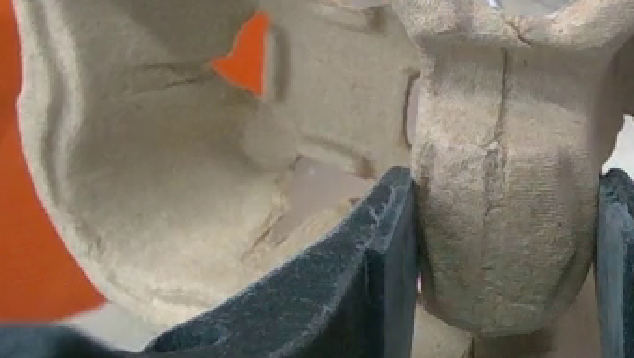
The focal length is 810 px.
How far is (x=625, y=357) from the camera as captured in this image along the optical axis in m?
0.10

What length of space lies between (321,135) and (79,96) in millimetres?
52

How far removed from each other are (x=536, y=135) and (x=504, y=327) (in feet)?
0.12

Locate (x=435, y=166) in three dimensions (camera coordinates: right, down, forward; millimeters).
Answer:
(20, -2, 136)

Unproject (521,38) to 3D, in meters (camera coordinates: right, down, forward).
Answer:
(0.032, -0.022, 0.124)

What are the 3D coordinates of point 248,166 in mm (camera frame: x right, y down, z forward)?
(-15, -3, 207)

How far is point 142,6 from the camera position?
18.3 cm

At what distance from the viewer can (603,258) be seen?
0.430 ft

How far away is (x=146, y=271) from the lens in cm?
19.6

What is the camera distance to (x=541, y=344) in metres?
0.15

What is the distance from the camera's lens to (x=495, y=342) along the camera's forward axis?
15.2cm

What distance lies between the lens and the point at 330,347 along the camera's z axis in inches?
3.14

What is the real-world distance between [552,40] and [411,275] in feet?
0.14

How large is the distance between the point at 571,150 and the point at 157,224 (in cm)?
10.6

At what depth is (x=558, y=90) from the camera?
0.424 feet

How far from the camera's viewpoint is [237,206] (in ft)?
0.67

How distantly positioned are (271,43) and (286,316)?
0.380ft

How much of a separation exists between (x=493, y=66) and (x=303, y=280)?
0.05 m
